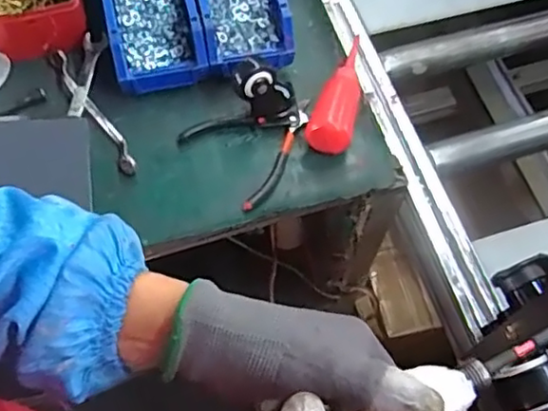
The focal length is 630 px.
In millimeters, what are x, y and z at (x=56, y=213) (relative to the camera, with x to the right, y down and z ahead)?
(-122, 4, 355)

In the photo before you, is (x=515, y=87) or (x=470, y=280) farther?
(x=515, y=87)

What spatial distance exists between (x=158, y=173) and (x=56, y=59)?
0.20m

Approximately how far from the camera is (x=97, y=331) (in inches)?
13.74

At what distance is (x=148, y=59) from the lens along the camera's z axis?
73.6cm

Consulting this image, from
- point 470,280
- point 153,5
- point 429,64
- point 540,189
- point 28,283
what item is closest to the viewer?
point 28,283

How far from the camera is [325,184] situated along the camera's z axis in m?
0.68

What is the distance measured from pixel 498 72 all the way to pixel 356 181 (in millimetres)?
569

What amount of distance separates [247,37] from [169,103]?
0.400 ft

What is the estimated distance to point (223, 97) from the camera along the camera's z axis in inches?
28.90

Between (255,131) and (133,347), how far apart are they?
39.9 centimetres

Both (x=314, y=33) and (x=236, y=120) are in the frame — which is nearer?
(x=236, y=120)

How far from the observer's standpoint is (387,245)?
45.82 inches

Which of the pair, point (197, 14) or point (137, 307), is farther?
point (197, 14)

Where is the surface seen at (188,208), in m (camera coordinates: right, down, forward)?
(-0.092, 0.003, 0.677)

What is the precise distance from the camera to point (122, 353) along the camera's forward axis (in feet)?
1.20

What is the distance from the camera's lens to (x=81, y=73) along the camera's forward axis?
28.75 inches

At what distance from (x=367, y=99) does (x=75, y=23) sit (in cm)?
36.4

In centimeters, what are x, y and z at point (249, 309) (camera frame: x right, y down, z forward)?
(-1.4, 5.9, 35.6)

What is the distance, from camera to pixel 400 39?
842mm

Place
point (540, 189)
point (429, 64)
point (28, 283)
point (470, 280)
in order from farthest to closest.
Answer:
point (540, 189) → point (429, 64) → point (470, 280) → point (28, 283)

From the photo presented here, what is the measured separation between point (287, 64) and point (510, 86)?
22.02 inches

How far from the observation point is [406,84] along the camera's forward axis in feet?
3.73
